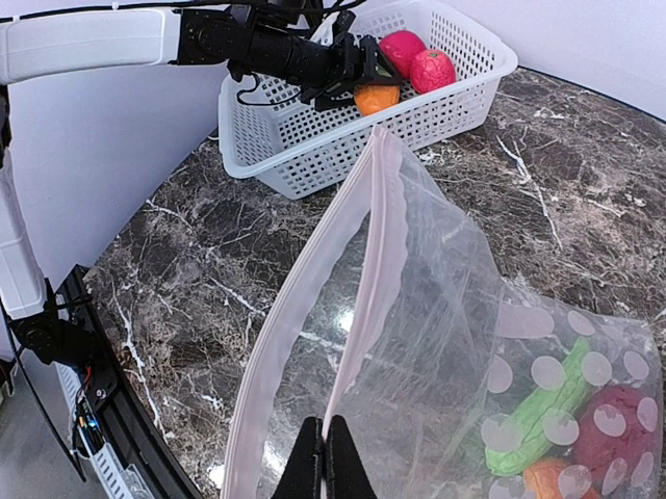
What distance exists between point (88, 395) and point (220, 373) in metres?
0.23

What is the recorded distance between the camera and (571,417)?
0.21 metres

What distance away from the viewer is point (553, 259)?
0.30 metres

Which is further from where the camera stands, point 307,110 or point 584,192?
point 307,110

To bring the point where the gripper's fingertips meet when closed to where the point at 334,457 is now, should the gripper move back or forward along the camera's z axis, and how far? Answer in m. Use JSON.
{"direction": "back", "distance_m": 0.023}

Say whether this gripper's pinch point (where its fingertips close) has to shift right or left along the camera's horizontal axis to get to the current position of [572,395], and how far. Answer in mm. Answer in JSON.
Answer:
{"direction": "right", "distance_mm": 199}

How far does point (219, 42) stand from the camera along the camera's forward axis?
29.3 cm

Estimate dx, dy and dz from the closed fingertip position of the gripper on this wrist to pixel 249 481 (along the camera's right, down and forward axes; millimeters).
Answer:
(-29, 37, 22)

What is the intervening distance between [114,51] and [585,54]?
589 mm

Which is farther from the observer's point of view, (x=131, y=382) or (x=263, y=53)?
(x=131, y=382)

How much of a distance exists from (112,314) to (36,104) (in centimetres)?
36.1

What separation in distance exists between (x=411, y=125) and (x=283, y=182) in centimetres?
15.6

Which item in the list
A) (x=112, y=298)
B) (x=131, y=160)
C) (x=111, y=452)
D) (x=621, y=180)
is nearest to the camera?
(x=621, y=180)

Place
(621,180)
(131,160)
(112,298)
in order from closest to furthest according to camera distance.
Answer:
(621,180)
(112,298)
(131,160)

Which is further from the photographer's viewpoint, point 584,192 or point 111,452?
point 111,452

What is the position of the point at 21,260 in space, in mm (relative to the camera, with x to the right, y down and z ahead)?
(-329, 11, 292)

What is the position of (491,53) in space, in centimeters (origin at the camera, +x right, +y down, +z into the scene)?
(19.6, -22.9, 34.1)

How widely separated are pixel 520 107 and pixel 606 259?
0.783 ft

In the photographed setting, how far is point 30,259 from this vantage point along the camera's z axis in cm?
30.7

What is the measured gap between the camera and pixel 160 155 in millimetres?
616

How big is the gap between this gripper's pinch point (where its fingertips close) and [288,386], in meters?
0.25

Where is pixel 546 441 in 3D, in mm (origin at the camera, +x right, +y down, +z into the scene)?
(171, 146, 209)

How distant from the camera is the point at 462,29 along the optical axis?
0.38 meters

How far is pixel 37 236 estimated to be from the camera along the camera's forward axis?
49.8 centimetres

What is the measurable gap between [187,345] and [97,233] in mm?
363

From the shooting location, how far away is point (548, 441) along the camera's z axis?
0.683 ft

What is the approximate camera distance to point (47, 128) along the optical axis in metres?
0.44
